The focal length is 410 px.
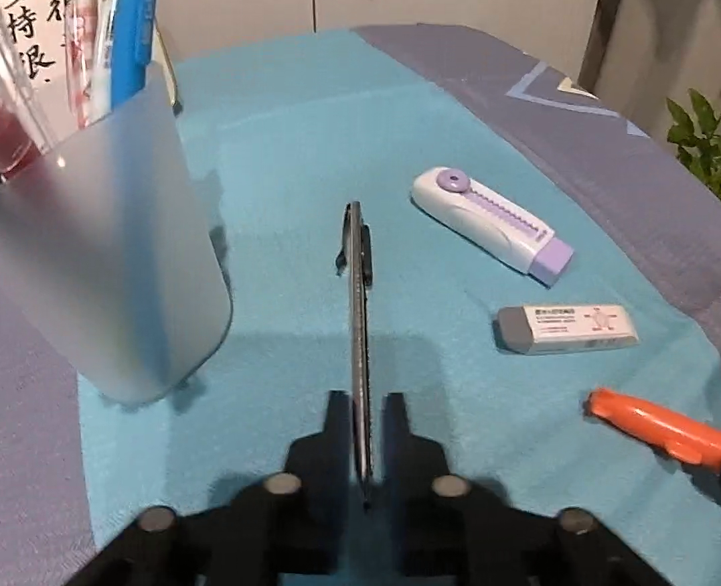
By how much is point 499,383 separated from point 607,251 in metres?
0.099

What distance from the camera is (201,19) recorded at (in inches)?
17.44

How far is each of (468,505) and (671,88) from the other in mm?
860

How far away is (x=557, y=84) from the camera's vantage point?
0.996 feet

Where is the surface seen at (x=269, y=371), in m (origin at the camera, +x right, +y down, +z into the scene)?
(-0.031, 0.027, 0.138)

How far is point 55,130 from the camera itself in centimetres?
9.7

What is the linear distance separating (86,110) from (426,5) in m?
0.606

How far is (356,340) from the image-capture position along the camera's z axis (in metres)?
0.137

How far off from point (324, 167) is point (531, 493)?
179mm

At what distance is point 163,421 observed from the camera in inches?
4.90

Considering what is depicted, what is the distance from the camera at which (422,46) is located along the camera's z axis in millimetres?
347

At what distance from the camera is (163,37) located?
440 millimetres

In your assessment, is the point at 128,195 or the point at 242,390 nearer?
the point at 128,195

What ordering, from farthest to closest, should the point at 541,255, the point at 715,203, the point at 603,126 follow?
the point at 603,126, the point at 715,203, the point at 541,255

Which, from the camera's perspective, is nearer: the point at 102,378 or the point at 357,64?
the point at 102,378

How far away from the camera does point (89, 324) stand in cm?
9.4

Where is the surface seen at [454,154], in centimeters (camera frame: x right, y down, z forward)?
(5.3, -7.9, 22.1)

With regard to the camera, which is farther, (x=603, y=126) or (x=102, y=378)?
(x=603, y=126)

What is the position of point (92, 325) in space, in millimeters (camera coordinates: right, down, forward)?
(-73, 8, 95)

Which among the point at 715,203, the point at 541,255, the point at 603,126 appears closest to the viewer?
the point at 541,255

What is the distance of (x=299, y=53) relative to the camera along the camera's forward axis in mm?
329

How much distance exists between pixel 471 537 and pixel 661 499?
0.096 m

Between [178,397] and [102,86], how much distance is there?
0.341ft
